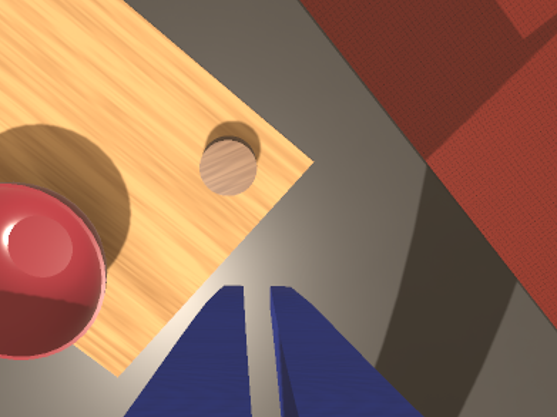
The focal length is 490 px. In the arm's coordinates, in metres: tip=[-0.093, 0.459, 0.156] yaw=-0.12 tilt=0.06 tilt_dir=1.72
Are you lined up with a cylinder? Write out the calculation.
Cylinder: at (228, 165)
Where the gripper would land: (248, 166)
Error right in the picture ≈ -0.015 m
Error up in the picture ≈ 0.000 m
Picture right, in the arm's axes = (cos(yaw), sin(yaw)) = (cos(-0.12), sin(-0.12)) = (0.993, -0.120)
Picture up, in the arm's axes = (-sin(yaw), cos(yaw)) = (0.120, 0.993)
Move = error right × picture right + error up × picture up = -0.015 × (0.993, -0.120) + 0.000 × (0.120, 0.993) = (-0.015, 0.002) m
New position = tip + move = (-0.093, 0.459) + (-0.015, 0.002) = (-0.108, 0.461) m
Length of the move = √((-0.015)² + 0.002²) = 0.015 m
Lined up (within 0.02 m)? 0.015 < 0.02, so yes
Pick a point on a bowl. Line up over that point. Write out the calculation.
Bowl: at (13, 269)
Where the gripper would land: (248, 166)
Error right in the picture ≈ -0.199 m
Error up in the picture ≈ -0.098 m
Picture right, in the arm's axes = (cos(yaw), sin(yaw)) = (cos(-0.12), sin(-0.12)) = (0.993, -0.120)
Picture up, in the arm's axes = (-sin(yaw), cos(yaw)) = (0.120, 0.993)
Move = error right × picture right + error up × picture up = -0.199 × (0.993, -0.120) + (-0.098) × (0.120, 0.993) = (-0.209, -0.073) m
New position = tip + move = (-0.093, 0.459) + (-0.209, -0.073) = (-0.302, 0.386) m
Length of the move = √((-0.209)² + (-0.073)²) = 0.221 m
Lined up before the move (within 0.02 m)? 0.221 ≥ 0.02, so no
